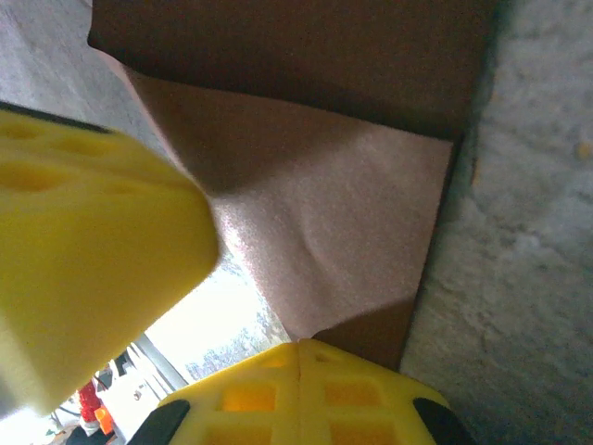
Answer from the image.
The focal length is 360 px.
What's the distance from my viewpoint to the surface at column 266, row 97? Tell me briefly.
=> Depth: 6.8 centimetres.
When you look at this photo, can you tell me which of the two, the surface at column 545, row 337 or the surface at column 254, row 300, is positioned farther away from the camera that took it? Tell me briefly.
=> Probably the surface at column 254, row 300.
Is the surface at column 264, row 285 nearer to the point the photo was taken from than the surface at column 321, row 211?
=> No
